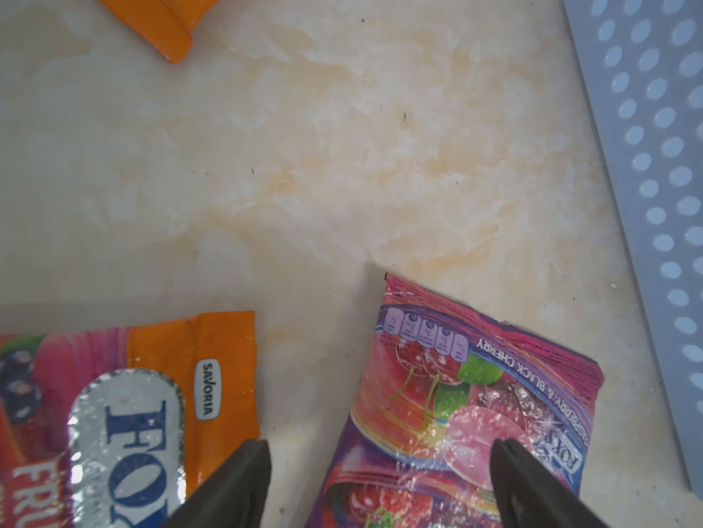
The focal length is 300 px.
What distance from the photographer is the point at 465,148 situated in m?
0.16

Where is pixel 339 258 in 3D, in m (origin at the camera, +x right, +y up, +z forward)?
(-0.005, 0.002, 0.146)

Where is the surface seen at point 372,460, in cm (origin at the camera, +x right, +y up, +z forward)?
(0.9, -7.7, 12.0)

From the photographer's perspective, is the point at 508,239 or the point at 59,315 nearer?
the point at 59,315

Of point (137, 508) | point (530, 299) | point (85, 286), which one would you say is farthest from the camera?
point (530, 299)

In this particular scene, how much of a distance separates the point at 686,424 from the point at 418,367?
0.556 feet

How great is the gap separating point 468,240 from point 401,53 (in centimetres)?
10.2

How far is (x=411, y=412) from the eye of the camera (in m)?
0.12

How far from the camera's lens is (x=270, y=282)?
14.1cm

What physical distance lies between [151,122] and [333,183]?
0.09m

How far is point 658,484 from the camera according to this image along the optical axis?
0.505 feet

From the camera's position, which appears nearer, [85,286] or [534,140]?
[85,286]

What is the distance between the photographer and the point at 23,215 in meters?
0.13

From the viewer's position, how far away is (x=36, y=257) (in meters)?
0.13

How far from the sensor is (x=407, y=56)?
16.4cm

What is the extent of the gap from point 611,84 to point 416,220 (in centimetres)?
13.9

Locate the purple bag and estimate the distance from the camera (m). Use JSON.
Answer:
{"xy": [456, 412], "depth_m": 0.125}

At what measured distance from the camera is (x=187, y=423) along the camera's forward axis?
115mm
